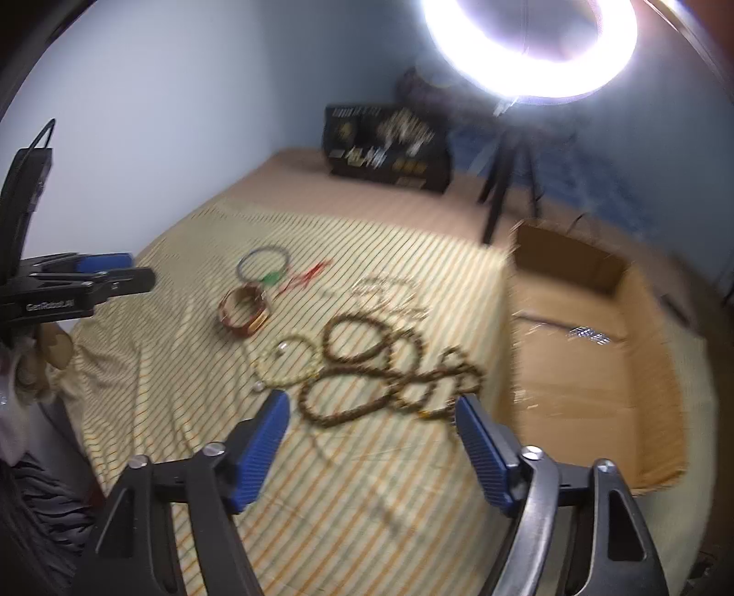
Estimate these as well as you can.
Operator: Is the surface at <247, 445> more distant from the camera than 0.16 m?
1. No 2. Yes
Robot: 1
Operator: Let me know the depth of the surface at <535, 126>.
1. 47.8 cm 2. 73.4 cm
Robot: 2
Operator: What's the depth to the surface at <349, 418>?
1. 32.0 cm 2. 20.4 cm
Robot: 2
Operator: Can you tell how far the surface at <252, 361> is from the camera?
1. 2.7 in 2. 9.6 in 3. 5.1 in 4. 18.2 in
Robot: 2
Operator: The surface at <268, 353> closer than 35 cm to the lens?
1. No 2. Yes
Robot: 2
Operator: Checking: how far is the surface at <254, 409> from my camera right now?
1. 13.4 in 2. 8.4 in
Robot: 2
